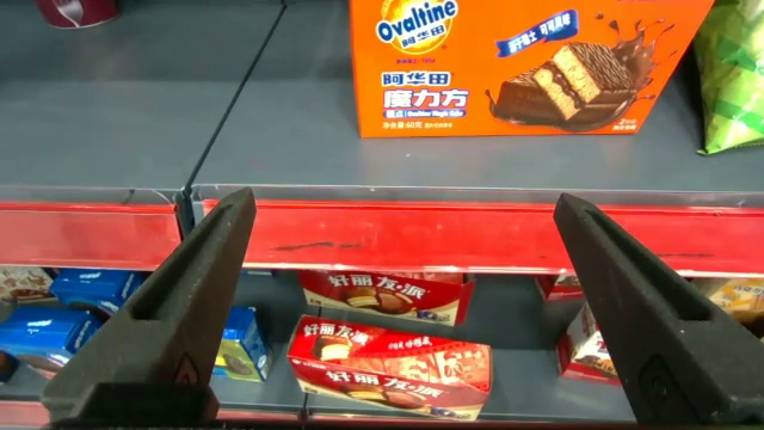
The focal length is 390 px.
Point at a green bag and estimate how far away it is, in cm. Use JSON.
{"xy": [731, 72], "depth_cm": 23.2}
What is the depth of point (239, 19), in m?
0.388
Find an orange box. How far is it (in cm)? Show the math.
Pixel: (525, 66)
Opposite edges: (353, 69), (673, 69)
Size in the image = 673 - 353 = 320 px
True size ≈ 17.6 cm
Distance from the camera = focal length × true size / size in the image = 390 × 17.6 / 320 = 21.5 cm
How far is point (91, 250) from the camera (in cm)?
23.1
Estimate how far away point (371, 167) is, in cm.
23.3
